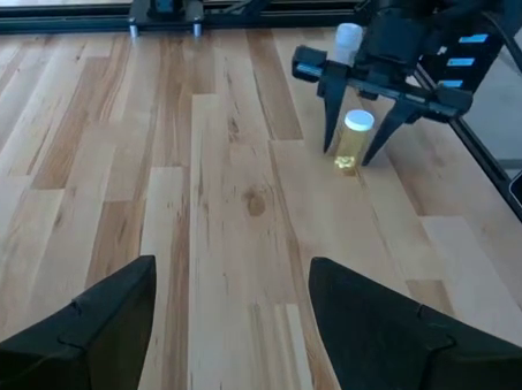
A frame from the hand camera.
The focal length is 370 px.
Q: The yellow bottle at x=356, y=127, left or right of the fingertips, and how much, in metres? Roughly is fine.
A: right: 0.14 m
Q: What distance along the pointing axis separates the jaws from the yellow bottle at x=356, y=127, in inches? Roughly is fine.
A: approx. 11 in
